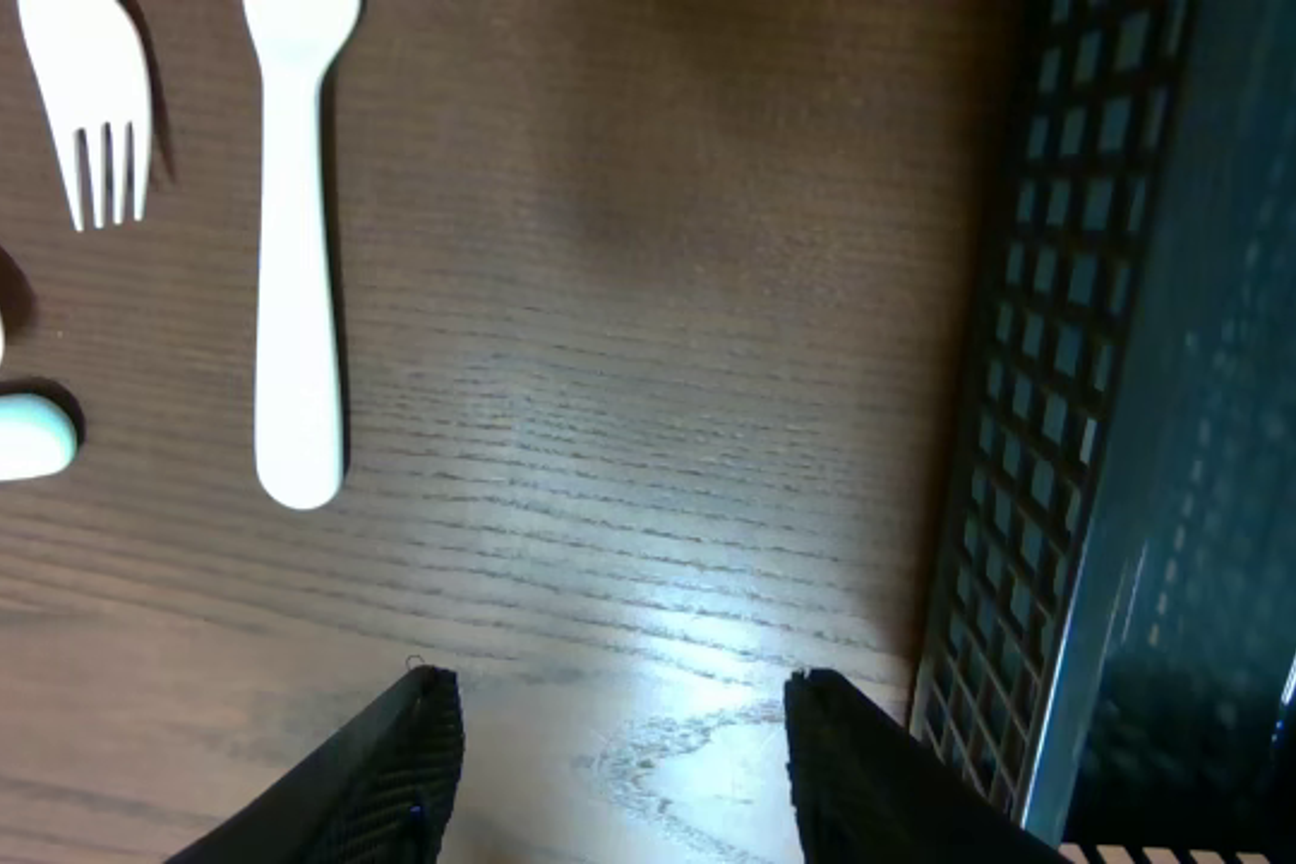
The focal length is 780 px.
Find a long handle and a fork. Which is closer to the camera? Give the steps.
Long handle: at (301, 469), depth ≈ 19.9 cm
Fork: at (109, 104), depth ≈ 17.6 cm
Compare the depths: 17.6 < 19.9
Answer: fork
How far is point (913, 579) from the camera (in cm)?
20.8
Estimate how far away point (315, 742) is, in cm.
23.3
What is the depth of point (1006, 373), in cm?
15.9
